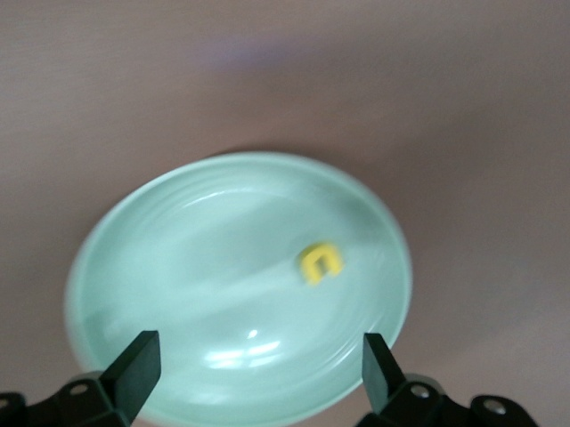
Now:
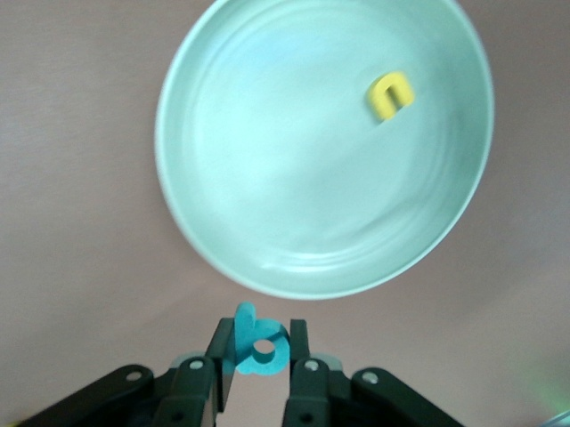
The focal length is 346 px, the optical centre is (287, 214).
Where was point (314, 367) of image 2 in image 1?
on the gripper
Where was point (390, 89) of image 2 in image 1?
[320, 259]
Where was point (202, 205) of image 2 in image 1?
[116, 336]
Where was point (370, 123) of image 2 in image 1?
[297, 281]
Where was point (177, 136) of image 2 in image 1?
[100, 278]
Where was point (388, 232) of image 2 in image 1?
[300, 373]
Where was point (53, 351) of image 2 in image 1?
out of view
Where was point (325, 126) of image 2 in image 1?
[253, 278]
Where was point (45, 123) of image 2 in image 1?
out of view
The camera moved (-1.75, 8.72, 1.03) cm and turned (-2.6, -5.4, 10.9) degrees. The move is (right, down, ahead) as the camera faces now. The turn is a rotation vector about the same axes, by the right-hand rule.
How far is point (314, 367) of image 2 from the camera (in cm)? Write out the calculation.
Match in image 1: it moves with the camera, so can't triangulate
Estimated depth ≈ 11.6 cm
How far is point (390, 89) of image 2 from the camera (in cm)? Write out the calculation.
Match in image 1: (320, 259)
Lens distortion: small
Corrected for the turn = (320, 259) rotated by (2.6, 5.4, -10.9) degrees = (359, 234)
Shift in y = 234 - 89 = 145 px
Pixels from centre = 234 - 214 = 20 px
Depth = (focal length * move down - pixels from centre * move ahead) / shift = (346 * 8.72 - 20 * 1.03) / 145 = (3017.12 - 20.6) / 145 = 2996.52 / 145 = 20.7 cm
